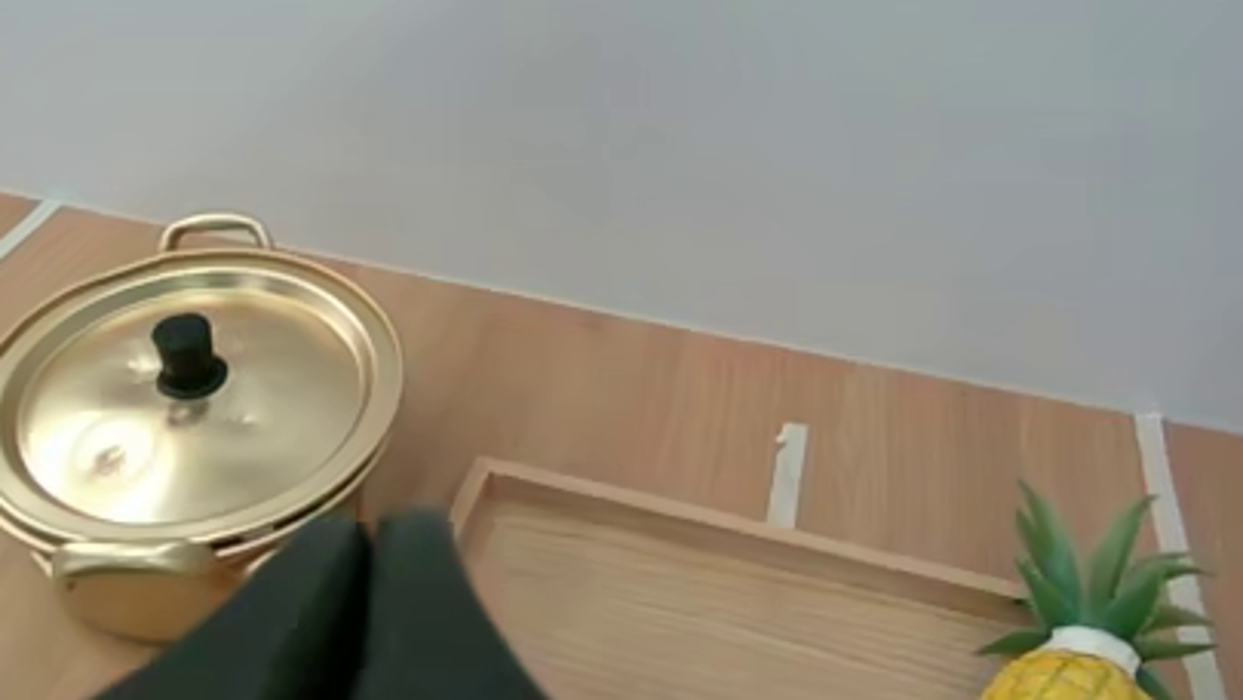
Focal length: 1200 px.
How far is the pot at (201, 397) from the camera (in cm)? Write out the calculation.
True size ≈ 17.1 cm
Opposite edges: (17, 539), (357, 286)
Size in the image = √((357 − 17)² + (539 − 286)²) = 424 px
Distance from the camera = focal length × true size ÷ size in the image = 1200 × 17.1 ÷ 424 = 48.4 cm
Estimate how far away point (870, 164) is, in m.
0.55
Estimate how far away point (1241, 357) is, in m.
0.55
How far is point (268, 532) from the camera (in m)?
0.42
